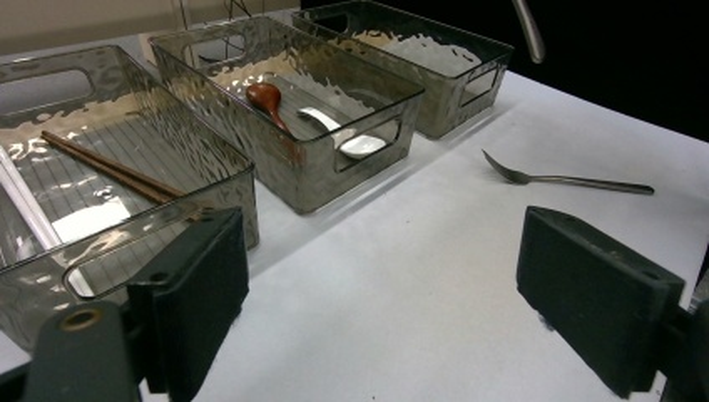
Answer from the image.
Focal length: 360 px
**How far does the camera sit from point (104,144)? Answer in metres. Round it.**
0.36 metres

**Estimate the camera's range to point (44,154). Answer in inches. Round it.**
13 inches

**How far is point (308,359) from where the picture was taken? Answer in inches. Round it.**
9 inches

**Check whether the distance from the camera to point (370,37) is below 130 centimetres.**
Yes

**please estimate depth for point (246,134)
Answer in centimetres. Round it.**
31 centimetres

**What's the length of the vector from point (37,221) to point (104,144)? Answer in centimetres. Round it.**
11 centimetres

